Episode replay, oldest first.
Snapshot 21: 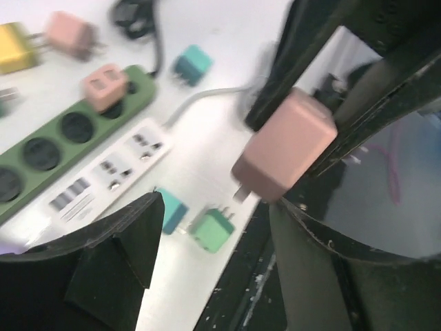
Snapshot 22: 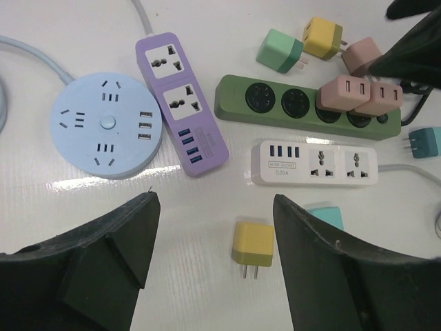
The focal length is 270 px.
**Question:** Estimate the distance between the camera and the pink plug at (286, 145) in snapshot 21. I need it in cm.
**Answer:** about 11.4 cm

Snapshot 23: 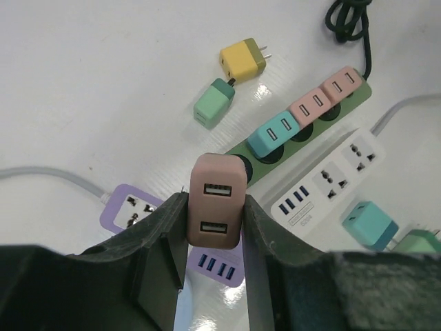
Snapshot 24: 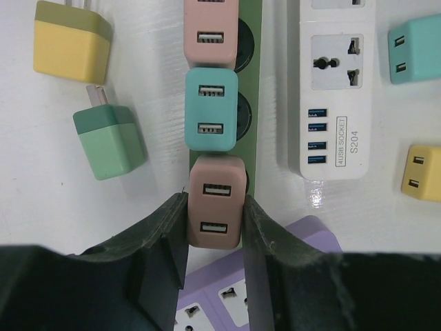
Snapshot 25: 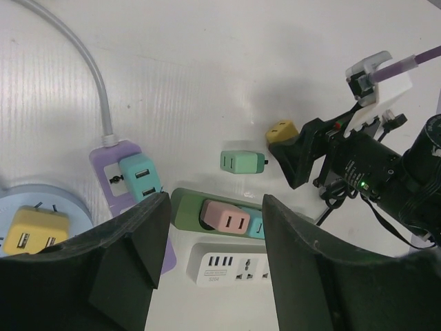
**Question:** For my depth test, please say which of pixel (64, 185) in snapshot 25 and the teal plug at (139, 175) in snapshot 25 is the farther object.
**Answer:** pixel (64, 185) in snapshot 25

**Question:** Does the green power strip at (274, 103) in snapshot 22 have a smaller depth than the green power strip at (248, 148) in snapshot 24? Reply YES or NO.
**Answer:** NO

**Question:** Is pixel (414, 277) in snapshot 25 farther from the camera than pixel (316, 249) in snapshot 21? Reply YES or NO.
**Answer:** NO

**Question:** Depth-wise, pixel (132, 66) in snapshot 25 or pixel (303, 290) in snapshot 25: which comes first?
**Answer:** pixel (303, 290) in snapshot 25

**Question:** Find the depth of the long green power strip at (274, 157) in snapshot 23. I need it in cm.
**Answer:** about 29.8 cm

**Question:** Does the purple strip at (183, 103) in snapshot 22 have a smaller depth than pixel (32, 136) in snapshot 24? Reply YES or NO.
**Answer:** NO

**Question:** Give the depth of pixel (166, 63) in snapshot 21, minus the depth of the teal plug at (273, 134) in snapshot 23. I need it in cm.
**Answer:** 13.6 cm

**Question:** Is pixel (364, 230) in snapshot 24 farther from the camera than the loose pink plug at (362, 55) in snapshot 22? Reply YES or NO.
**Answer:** NO

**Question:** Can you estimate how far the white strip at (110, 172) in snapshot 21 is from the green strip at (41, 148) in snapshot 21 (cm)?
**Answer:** about 7.1 cm

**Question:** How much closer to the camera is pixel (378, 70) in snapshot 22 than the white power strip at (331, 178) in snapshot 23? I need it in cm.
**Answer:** 6.2 cm

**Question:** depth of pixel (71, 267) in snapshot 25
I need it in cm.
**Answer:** about 5.6 cm

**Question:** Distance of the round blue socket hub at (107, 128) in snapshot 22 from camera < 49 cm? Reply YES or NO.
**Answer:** YES

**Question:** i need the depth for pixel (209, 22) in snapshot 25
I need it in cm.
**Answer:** about 32.8 cm

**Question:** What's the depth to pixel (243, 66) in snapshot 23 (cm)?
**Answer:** about 31.6 cm

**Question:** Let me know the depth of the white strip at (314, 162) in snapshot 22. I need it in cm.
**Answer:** about 31.7 cm

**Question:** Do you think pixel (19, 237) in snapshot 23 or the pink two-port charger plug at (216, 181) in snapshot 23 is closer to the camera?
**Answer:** the pink two-port charger plug at (216, 181) in snapshot 23

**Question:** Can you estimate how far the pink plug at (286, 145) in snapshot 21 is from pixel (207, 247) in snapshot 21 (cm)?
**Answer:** about 25.7 cm

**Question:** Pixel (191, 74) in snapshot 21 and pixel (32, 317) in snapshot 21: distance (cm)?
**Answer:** about 36.5 cm

